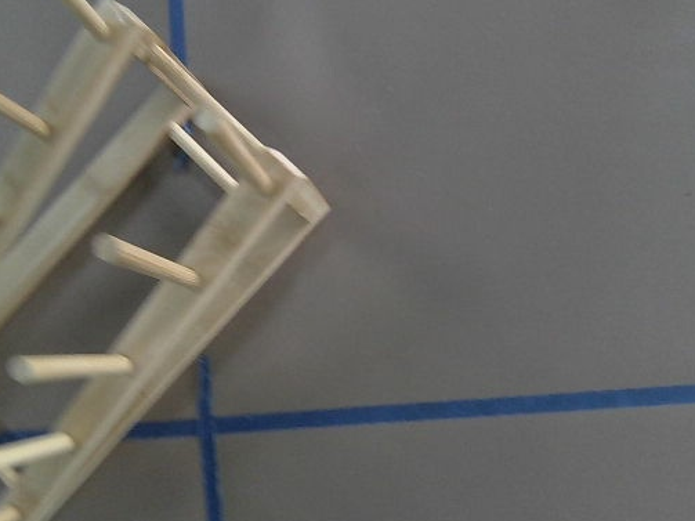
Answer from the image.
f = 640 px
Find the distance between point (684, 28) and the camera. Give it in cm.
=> Depth: 36.9 centimetres.
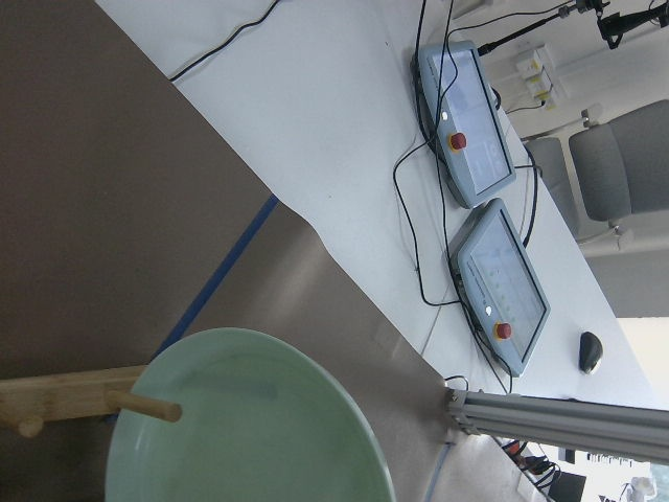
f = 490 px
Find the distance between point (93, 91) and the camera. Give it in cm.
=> Depth: 38.9 centimetres.
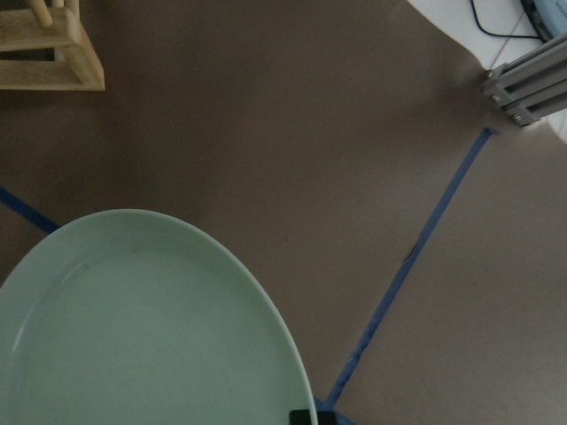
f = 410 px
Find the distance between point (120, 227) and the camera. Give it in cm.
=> Depth: 20.3 centimetres.
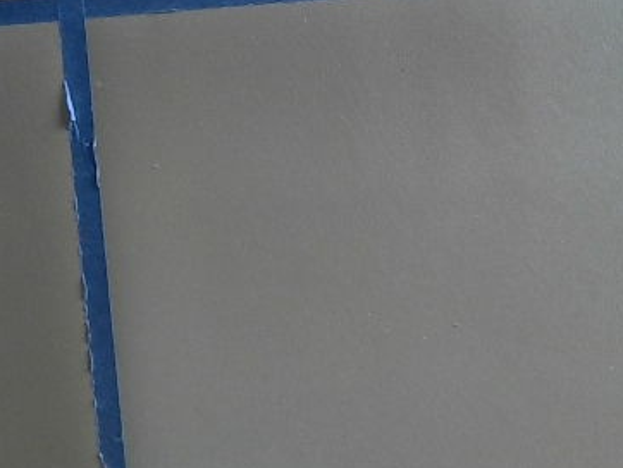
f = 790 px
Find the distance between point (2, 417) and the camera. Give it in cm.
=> Depth: 32.5 centimetres.
